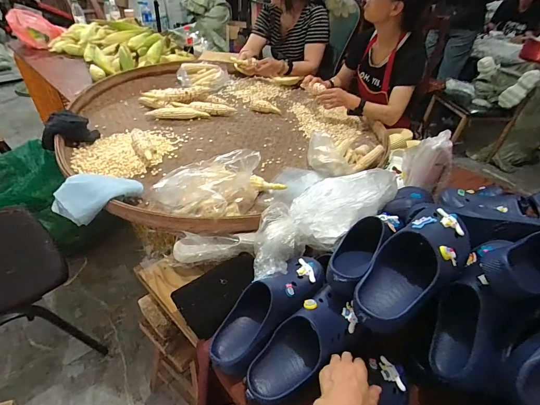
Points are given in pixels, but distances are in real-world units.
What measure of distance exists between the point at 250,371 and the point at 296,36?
180.0 cm

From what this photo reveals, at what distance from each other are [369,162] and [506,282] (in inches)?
25.12

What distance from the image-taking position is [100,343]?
122.8 cm

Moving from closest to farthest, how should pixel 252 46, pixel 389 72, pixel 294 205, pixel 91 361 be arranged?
pixel 294 205, pixel 91 361, pixel 389 72, pixel 252 46

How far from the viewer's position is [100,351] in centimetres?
123.0

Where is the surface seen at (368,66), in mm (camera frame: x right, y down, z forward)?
(480, -658, 1484)

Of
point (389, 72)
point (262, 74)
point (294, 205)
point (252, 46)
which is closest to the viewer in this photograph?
point (294, 205)

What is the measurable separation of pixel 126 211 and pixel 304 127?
862 millimetres

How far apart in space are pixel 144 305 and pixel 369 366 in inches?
19.84

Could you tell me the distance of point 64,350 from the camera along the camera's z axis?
1.227m

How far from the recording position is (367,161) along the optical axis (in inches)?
41.63

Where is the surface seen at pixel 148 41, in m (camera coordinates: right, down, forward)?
(-0.710, -0.943, 1.792)

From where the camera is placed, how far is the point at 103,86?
1412 millimetres

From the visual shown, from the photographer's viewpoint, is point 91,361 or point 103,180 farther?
point 91,361

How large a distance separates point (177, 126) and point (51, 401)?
1121mm

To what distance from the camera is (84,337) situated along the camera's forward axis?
1135mm

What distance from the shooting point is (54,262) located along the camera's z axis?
1.025 metres

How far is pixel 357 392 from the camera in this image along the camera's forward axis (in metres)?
0.434

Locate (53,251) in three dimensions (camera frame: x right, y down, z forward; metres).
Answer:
(-0.736, 0.167, 1.041)

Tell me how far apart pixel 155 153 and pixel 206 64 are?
0.871 m

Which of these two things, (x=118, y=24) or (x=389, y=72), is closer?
(x=389, y=72)

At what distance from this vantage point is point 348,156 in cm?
107.6

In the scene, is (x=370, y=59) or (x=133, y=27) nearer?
(x=370, y=59)
